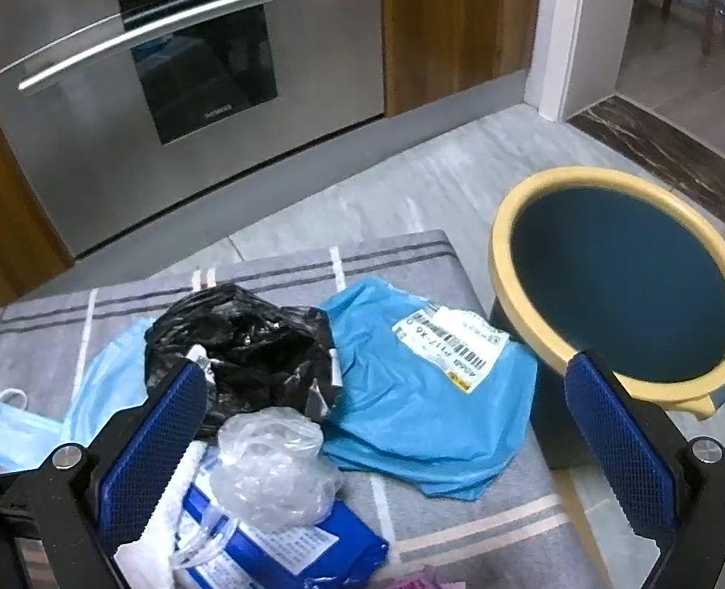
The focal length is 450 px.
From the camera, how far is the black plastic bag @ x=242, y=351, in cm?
26.9 cm

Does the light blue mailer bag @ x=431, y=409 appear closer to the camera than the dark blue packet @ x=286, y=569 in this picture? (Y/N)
N

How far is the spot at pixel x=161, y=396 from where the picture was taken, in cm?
9.3 cm

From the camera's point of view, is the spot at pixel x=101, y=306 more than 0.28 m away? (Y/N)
Y

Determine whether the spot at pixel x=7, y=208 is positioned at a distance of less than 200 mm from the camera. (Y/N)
N

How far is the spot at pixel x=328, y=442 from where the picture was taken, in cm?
27.7 cm

